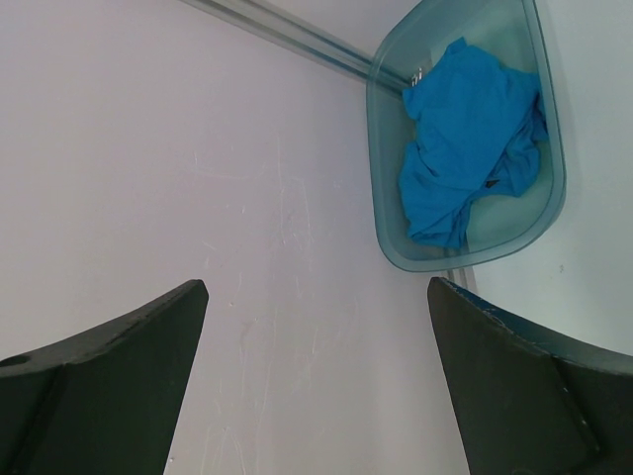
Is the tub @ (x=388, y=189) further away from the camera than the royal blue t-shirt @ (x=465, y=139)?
Yes.
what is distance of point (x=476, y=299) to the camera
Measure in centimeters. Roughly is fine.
I'd say 12 centimeters.
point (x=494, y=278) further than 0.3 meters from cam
Yes.
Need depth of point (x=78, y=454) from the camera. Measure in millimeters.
About 73 millimeters from the camera.
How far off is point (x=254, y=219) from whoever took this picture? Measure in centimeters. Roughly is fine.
43 centimeters or so.
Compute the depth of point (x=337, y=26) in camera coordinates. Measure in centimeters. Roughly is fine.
Maybe 54 centimeters.
